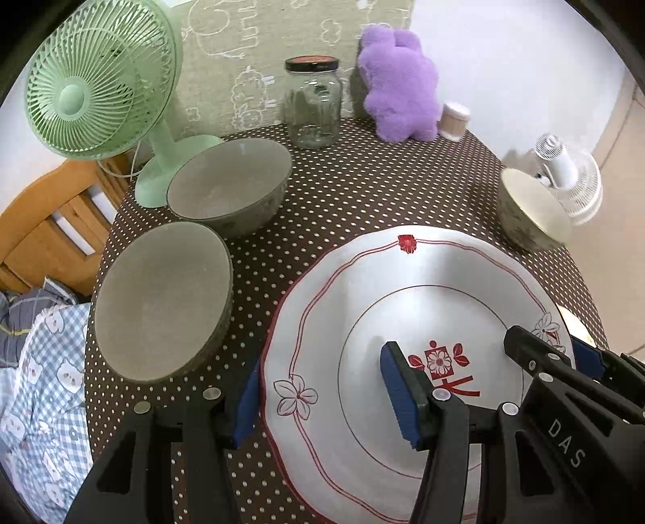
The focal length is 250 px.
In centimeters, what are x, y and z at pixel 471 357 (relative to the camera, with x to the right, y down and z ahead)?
(8.5, 4.5, 12.2)

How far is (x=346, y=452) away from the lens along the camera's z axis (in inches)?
3.56

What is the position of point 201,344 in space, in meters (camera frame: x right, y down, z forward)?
(-0.069, 0.036, 0.124)

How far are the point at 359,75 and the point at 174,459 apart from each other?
0.585 m

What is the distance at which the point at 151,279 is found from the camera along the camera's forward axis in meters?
0.170

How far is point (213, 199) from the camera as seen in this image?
0.760 feet

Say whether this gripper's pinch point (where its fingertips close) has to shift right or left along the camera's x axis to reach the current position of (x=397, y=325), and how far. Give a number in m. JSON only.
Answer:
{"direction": "right", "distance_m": 0.041}

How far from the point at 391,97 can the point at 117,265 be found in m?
0.402

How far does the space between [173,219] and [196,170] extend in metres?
0.084

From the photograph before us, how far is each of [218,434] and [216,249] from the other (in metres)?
0.128

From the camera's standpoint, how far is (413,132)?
33.7cm

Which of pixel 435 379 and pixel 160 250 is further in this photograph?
pixel 160 250

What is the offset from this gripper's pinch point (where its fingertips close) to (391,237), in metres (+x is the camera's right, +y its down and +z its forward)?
(0.039, -0.060, 0.010)

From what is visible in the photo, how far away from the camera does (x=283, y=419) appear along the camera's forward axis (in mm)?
86

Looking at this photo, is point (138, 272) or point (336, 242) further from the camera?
point (336, 242)

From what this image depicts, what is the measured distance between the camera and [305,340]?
11.0 centimetres

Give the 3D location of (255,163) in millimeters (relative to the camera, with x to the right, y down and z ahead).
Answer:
(-74, -125, 237)

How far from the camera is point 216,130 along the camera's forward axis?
36.1cm

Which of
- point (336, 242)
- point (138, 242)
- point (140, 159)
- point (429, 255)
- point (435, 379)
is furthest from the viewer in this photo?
point (140, 159)

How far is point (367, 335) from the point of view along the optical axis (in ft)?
0.424

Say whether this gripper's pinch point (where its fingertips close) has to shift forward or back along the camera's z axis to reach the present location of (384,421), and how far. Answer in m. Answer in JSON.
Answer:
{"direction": "back", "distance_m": 0.023}

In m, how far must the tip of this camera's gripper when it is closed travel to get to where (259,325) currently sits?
0.093

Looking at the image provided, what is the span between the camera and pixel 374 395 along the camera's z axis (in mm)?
116

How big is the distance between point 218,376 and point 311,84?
334 mm

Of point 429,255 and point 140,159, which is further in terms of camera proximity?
point 140,159

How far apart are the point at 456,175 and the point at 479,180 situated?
4.4cm

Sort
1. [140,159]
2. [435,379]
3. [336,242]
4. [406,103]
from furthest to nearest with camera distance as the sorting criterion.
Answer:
[140,159] > [406,103] > [336,242] > [435,379]
